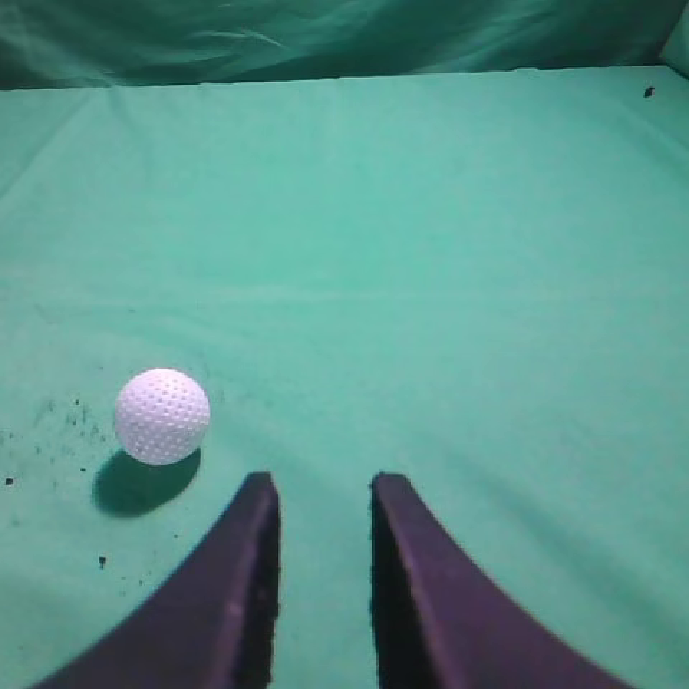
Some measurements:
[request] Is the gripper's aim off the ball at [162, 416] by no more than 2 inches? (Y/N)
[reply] N
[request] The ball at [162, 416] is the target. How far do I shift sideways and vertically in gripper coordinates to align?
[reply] left: 2.3 inches and down: 2.9 inches
